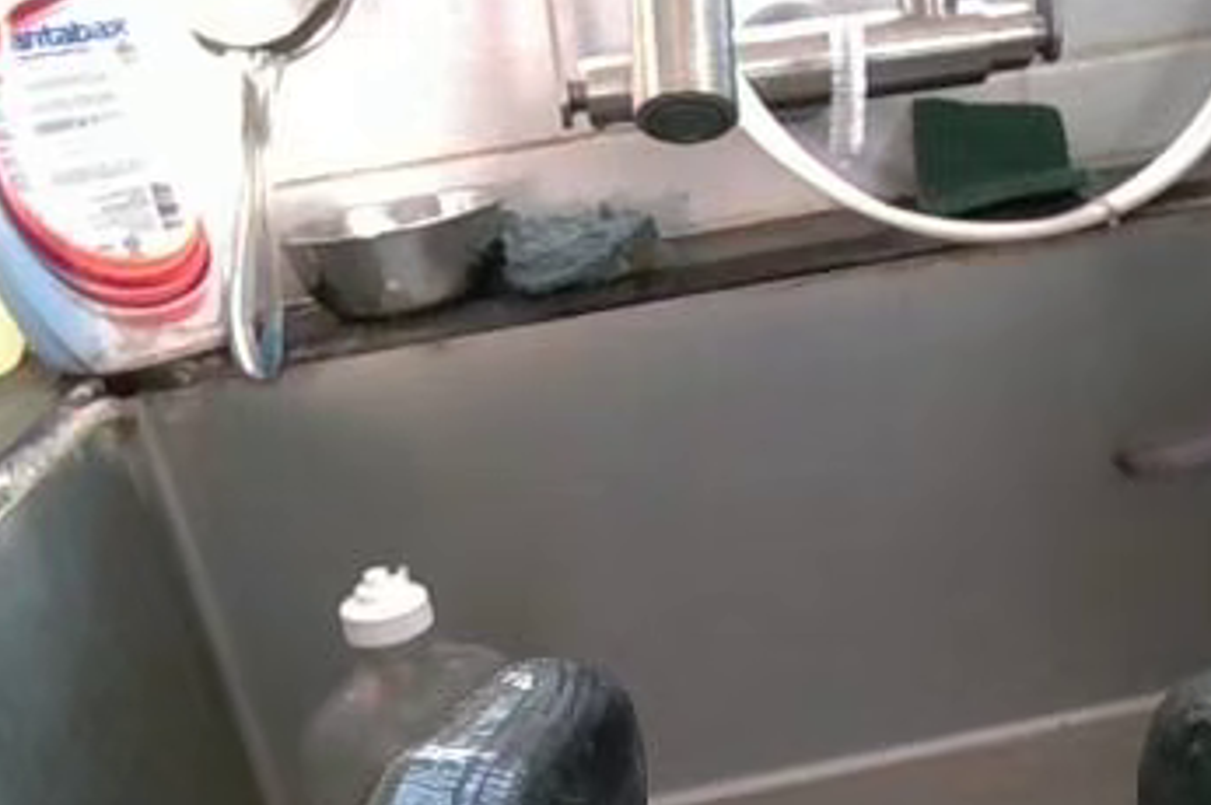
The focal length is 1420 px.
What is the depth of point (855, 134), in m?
0.482
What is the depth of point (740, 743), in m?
0.600
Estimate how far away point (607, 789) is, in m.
0.088
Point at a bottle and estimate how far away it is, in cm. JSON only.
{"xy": [68, 124], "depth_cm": 46.5}
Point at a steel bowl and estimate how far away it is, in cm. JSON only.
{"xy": [407, 253], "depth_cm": 50.3}
